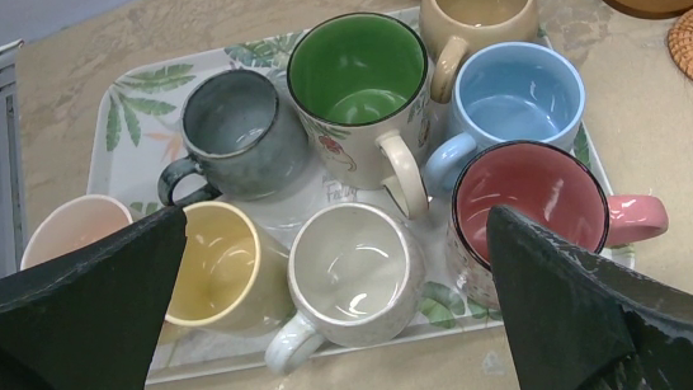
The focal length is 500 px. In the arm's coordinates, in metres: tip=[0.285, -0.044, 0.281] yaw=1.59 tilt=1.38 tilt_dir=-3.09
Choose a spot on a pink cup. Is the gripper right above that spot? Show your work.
Pink cup: pixel (70, 226)
Spot straight below the gripper: (401, 337)
Gap right in the image ~ -0.242 m
Gap up in the image ~ 0.078 m
Image right, in the arm's axes = (cos(yaw), sin(yaw)) = (cos(1.59), sin(1.59)) = (-0.019, 1.000)
Image up, in the arm's axes = (-sin(yaw), cos(yaw)) = (-1.000, -0.019)
Move = gap right * image right + gap up * image up = -0.242 * (-0.019, 1.000) + 0.078 * (-1.000, -0.019) = (-0.073, -0.243) m
New position = tip + move = (0.285, -0.044) + (-0.073, -0.243) = (0.212, -0.287) m
Distance to move = sqrt((-0.073)**2 + (-0.243)**2) = 0.254 m
Lined up (within 0.02 m)? 0.254 >= 0.02, so no
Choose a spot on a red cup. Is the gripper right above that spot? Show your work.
Red cup: pixel (532, 200)
Spot straight below the gripper: (401, 337)
Gap right in the image ~ 0.096 m
Gap up in the image ~ 0.078 m
Image right, in the arm's axes = (cos(yaw), sin(yaw)) = (cos(1.59), sin(1.59)) = (-0.019, 1.000)
Image up, in the arm's axes = (-sin(yaw), cos(yaw)) = (-1.000, -0.019)
Move = gap right * image right + gap up * image up = 0.096 * (-0.019, 1.000) + 0.078 * (-1.000, -0.019) = (-0.080, 0.095) m
New position = tip + move = (0.285, -0.044) + (-0.080, 0.095) = (0.205, 0.051) m
Distance to move = sqrt((-0.080)**2 + 0.095**2) = 0.124 m
Lined up (within 0.02 m)? 0.124 >= 0.02, so no
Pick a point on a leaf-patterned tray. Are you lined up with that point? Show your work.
Leaf-patterned tray: pixel (128, 112)
Spot straight below the gripper: (401, 337)
Gap right in the image ~ -0.273 m
Gap up in the image ~ 0.229 m
Image right, in the arm's axes = (cos(yaw), sin(yaw)) = (cos(1.59), sin(1.59)) = (-0.019, 1.000)
Image up, in the arm's axes = (-sin(yaw), cos(yaw)) = (-1.000, -0.019)
Move = gap right * image right + gap up * image up = -0.273 * (-0.019, 1.000) + 0.229 * (-1.000, -0.019) = (-0.224, -0.277) m
New position = tip + move = (0.285, -0.044) + (-0.224, -0.277) = (0.061, -0.321) m
Distance to move = sqrt((-0.224)**2 + (-0.277)**2) = 0.356 m
Lined up (within 0.02 m)? 0.356 >= 0.02, so no
